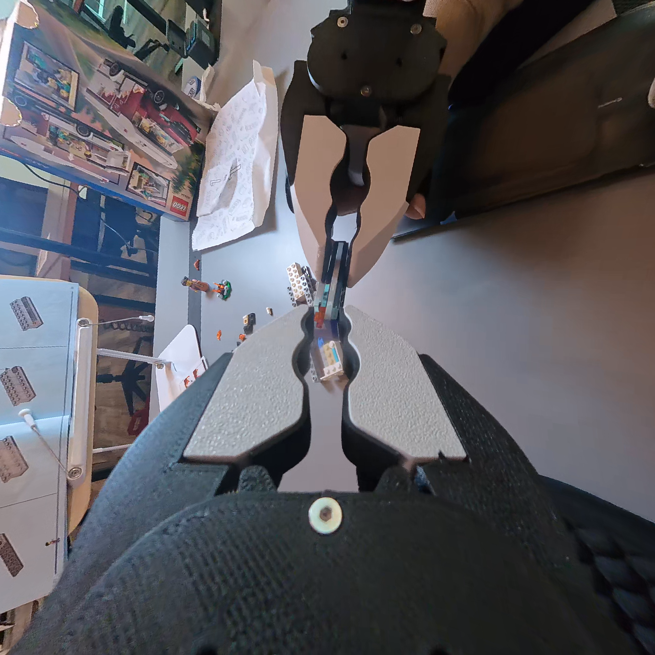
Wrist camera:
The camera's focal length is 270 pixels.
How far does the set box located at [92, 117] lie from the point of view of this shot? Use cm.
43.1

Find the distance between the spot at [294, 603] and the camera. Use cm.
4.0

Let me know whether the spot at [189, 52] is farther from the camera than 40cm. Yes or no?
yes

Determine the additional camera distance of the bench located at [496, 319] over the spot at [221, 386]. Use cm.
14.1

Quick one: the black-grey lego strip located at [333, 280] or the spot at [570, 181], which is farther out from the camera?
spot at [570, 181]

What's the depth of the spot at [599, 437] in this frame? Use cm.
18.0

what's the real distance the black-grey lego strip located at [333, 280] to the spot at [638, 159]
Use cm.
21.2

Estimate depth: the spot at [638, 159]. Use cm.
17.5

